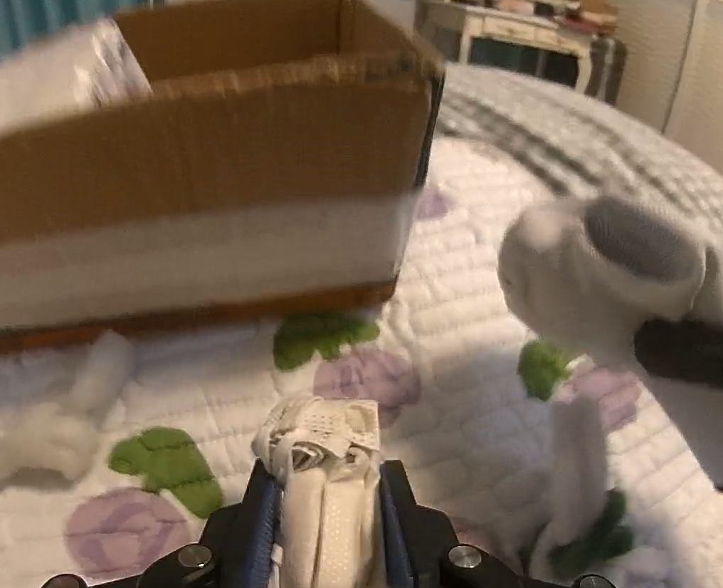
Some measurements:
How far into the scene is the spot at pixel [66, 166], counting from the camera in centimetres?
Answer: 10.6 cm
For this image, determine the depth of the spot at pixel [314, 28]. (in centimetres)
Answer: 25.4 cm
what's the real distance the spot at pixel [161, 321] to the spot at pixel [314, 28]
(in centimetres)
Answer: 21.4 cm
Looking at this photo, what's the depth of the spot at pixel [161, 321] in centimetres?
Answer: 16.8 cm
